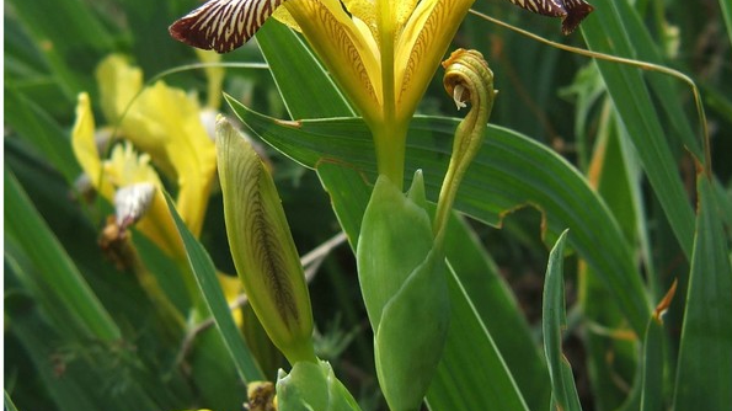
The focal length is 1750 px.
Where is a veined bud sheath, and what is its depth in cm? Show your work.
Position in the image: (262, 244)
Endpoints: (220, 116), (299, 359)
Span in pixels = √((299 - 220)² + (359 - 116)²) = 256 px
Real span ≈ 4.9 cm
Distance = focal length · real span / span in pixels = 1750 · 4.9 / 256 = 33.5 cm
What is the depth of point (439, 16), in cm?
33.4
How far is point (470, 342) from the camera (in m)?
0.391
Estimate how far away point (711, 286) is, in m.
0.394
